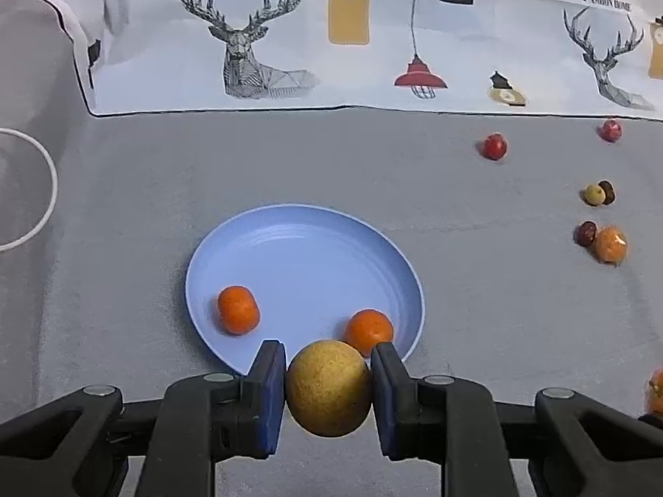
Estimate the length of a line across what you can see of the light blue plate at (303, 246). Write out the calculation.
True size ≈ 19.6 cm
Edge pixels: (184, 295), (415, 274)
Size in the image = sqrt((415 - 184)^2 + (295 - 274)^2) = 232 px
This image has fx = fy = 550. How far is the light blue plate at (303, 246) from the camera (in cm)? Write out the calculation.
Depth = focal length * true size / size in the image = 550 * 19.6 / 232 = 46.5 cm
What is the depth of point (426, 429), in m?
0.10
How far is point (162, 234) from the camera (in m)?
0.49
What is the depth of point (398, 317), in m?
0.45
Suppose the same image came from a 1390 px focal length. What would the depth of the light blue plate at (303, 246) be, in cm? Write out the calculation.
Depth = focal length * true size / size in the image = 1390 * 19.6 / 232 = 117.4 cm
